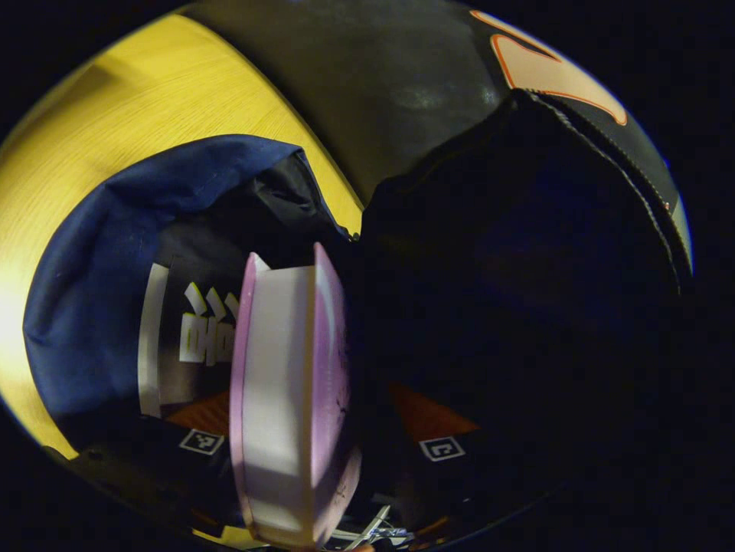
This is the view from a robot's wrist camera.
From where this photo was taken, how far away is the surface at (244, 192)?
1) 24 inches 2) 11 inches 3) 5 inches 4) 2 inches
3
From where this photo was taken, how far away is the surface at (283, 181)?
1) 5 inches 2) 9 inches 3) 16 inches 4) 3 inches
1
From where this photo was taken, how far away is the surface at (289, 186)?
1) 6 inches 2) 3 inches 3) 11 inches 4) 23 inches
1
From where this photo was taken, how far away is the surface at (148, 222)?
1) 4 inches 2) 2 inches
1
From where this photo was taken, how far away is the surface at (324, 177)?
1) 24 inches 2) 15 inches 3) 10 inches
2
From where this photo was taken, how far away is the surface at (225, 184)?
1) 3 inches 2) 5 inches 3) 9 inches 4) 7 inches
2
